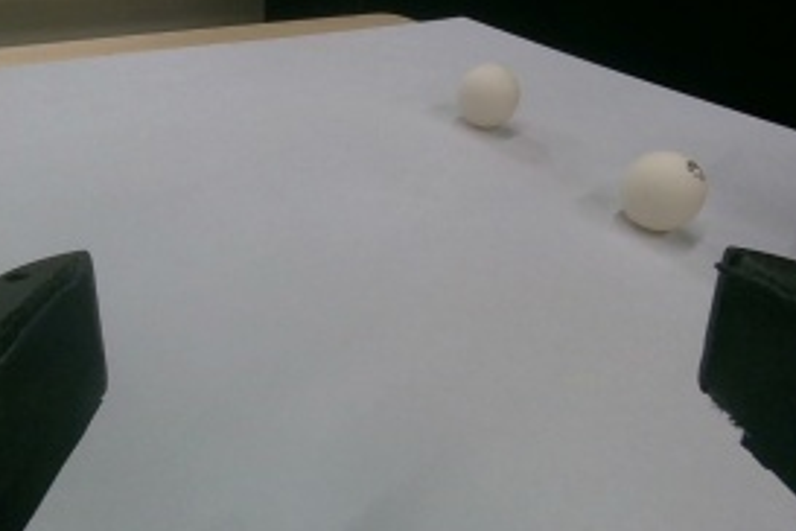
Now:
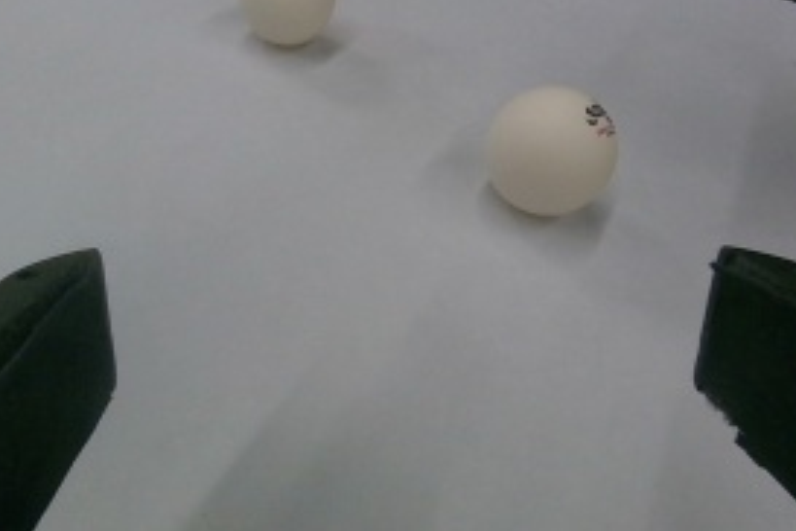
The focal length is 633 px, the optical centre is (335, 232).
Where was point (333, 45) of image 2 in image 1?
[514, 132]
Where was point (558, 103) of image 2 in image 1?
[669, 158]
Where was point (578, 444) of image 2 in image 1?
[674, 330]
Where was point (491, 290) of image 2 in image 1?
[621, 260]
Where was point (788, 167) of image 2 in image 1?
out of view
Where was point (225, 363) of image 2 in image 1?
[468, 261]
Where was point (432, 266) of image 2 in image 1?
[584, 244]
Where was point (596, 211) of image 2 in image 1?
[691, 236]
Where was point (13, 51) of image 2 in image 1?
[314, 109]
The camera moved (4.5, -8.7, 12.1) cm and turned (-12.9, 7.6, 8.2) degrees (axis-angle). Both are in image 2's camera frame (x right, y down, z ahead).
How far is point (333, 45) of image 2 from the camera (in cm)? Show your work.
Same point in image 1: (514, 132)
Lens distortion: small
Without the rotation = (514, 132) rotated by (12.9, -7.6, -8.2) degrees = (408, -37)
Parallax in y = -37 - 45 = -82 px
Pixels from centre = -37 - 232 = -269 px
Depth = (focal length * move down - pixels from centre * move ahead) / parallax = (633 * (-8.7) - (-269) * 12.1) / (-82) = (-5507.1 - (-3254.9)) / (-82) = -2252.2 / (-82) = 27.5 cm
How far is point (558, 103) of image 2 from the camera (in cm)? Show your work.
Same point in image 1: (669, 158)
Lens distortion: small
Without the rotation = (669, 158) rotated by (12.9, -7.6, -8.2) degrees = (561, -26)
Parallax in y = -26 - 103 = -129 px
Pixels from centre = -26 - 232 = -258 px
Depth = (focal length * move down - pixels from centre * move ahead) / parallax = (633 * (-8.7) - (-258) * 12.1) / (-129) = (-5507.1 - (-3121.8)) / (-129) = -2385.3 / (-129) = 18.5 cm
